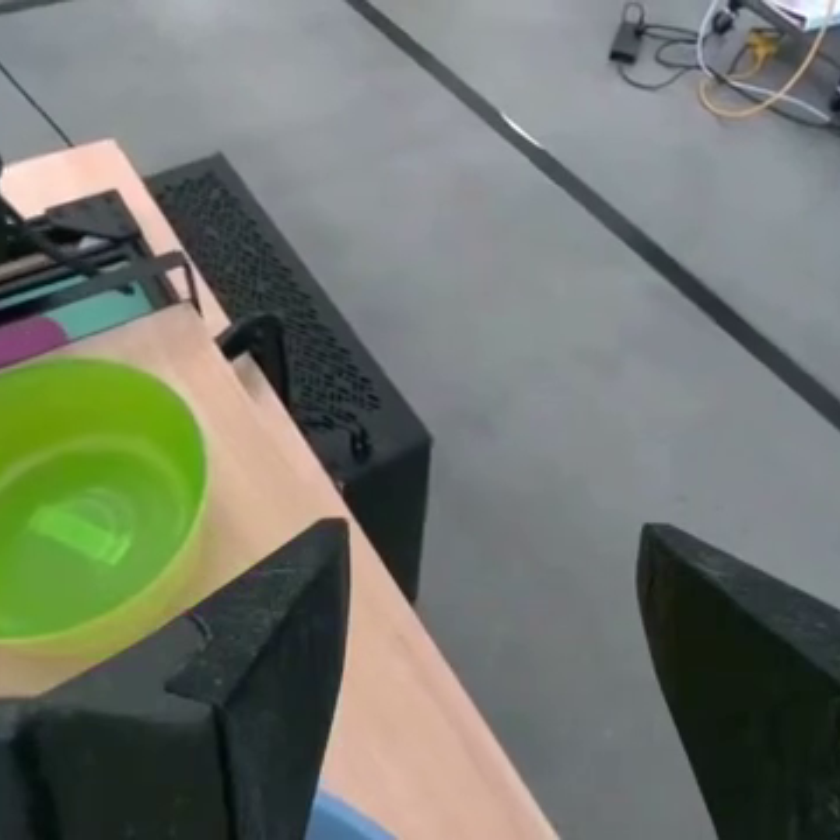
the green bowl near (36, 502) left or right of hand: Left.
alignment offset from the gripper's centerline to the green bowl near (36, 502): Left: 176 mm, down: 88 mm.
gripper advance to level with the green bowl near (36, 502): 189 mm.
